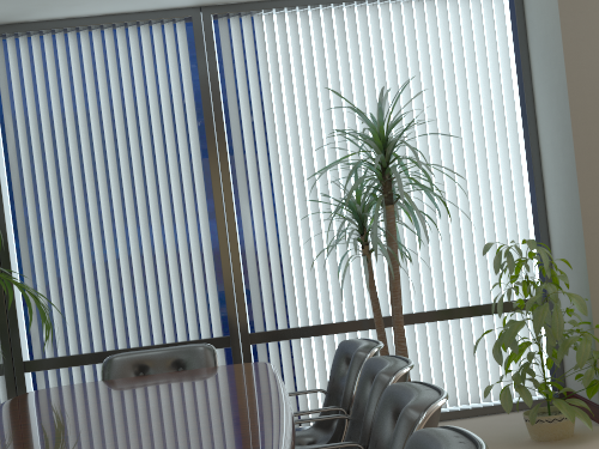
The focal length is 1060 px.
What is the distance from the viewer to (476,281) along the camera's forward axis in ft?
24.4

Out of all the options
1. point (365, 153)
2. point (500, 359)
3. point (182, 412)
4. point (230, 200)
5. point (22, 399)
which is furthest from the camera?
point (230, 200)

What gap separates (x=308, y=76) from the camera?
7463 mm

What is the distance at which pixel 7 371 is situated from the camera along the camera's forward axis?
7.27 metres

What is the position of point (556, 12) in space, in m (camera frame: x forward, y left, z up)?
(6.58, -1.62, 1.34)

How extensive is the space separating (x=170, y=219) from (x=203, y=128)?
68cm

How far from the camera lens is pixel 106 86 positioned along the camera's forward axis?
7408mm

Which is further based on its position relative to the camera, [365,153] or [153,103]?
[153,103]

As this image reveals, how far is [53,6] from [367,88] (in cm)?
215

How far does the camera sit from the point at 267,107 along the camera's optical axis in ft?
24.4

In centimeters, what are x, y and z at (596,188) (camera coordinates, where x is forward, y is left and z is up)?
(651, -186, 23)

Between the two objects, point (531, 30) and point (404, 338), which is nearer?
point (404, 338)

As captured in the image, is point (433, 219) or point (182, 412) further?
point (433, 219)

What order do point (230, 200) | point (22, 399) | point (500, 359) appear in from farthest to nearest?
point (230, 200)
point (500, 359)
point (22, 399)

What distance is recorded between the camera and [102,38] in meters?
7.48

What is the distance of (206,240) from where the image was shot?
7417 millimetres

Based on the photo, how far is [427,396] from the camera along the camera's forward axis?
10.5 ft

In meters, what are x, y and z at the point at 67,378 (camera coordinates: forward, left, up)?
(7.37, 1.58, -1.06)

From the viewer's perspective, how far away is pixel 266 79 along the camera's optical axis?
7441mm

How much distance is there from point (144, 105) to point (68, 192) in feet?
2.57

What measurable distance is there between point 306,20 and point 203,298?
207 centimetres

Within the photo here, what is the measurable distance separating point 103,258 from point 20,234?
58 cm

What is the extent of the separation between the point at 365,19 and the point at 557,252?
2107 millimetres
